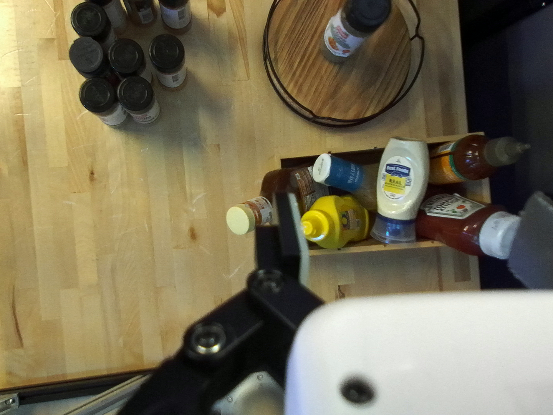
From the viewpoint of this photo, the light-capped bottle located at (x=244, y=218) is 45.5 cm away.
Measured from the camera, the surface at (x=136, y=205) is 59.5 cm away.
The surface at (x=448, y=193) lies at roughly 58.3 cm from the camera.
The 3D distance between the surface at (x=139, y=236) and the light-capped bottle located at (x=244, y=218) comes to 22.3 cm.
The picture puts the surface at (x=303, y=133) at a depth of 64.0 cm.
